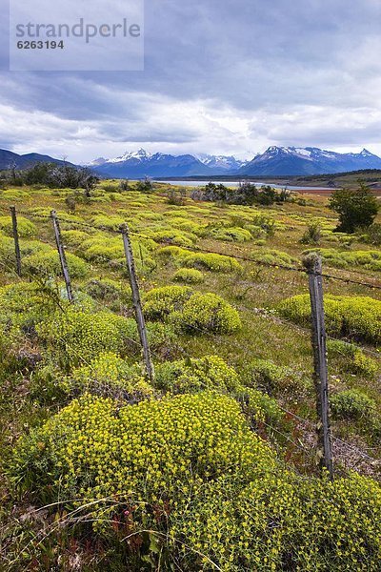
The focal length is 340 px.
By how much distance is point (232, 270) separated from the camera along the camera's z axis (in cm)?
1641

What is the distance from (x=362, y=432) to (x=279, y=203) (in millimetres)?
69365

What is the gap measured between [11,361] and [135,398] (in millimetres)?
2851

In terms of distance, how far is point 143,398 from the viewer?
4.96 meters

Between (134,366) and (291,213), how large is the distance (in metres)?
57.6

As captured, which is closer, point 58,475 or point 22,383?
point 58,475

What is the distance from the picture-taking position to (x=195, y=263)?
654 inches

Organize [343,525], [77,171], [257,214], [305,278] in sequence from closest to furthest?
[343,525] < [305,278] < [257,214] < [77,171]

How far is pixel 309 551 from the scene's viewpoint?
3307 millimetres

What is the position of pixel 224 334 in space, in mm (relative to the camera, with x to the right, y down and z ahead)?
(902, 1283, 9078)

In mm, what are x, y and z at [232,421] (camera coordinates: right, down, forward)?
(526, 1684, 4223)

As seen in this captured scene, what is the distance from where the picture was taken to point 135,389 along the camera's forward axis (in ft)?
16.2

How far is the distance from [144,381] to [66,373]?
5.02 feet

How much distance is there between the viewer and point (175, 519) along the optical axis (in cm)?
328

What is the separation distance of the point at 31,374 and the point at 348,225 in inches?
1495

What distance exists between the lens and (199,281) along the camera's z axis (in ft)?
45.8

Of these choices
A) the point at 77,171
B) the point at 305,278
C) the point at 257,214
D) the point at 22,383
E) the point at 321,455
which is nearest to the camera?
the point at 321,455

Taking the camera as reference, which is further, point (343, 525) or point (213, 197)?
point (213, 197)

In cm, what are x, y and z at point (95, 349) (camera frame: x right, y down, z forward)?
(-180, 120, 645)

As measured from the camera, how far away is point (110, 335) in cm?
678

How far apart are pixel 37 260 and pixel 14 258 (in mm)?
1049

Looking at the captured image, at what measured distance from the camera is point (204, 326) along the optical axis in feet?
30.0

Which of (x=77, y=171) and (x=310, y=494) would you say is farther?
(x=77, y=171)
